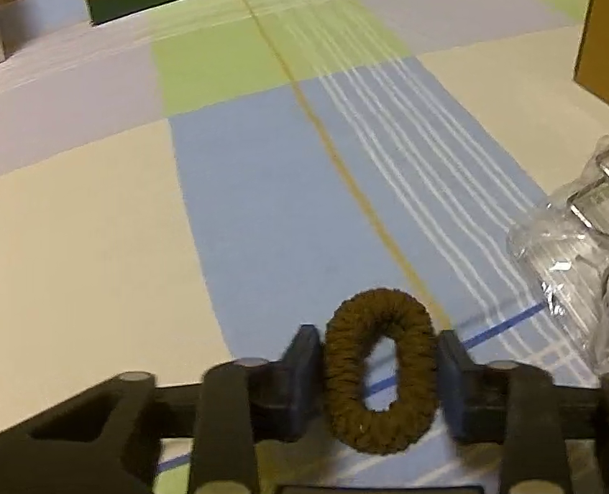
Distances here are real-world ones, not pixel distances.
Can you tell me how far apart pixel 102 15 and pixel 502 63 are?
27.9 centimetres

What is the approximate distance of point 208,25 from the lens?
0.33m

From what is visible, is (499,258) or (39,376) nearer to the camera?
(39,376)

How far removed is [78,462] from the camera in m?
0.07

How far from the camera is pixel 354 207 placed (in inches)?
8.50

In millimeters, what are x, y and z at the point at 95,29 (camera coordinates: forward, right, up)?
(345, -155, 151)

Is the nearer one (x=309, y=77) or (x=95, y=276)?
(x=95, y=276)

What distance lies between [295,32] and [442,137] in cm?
13.4

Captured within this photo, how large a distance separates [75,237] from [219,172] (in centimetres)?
6.9

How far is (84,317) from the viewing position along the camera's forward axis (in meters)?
0.19

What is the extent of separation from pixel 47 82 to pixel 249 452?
0.30m

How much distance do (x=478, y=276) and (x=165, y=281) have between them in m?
0.12

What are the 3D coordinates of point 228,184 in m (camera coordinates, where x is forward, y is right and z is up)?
(0.229, -0.033, 0.026)

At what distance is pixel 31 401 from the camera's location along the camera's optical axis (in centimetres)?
16.5

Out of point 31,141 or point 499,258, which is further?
point 31,141

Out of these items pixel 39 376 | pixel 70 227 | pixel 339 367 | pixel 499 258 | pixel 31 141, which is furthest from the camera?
pixel 31 141

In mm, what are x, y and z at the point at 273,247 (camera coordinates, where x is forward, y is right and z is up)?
(204, -12, 0)

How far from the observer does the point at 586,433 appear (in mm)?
88

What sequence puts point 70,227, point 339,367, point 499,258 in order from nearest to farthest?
point 339,367 → point 499,258 → point 70,227

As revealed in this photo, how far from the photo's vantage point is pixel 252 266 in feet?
0.65

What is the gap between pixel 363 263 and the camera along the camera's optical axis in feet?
0.64

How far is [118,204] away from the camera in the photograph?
0.739ft

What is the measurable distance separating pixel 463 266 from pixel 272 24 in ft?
0.72
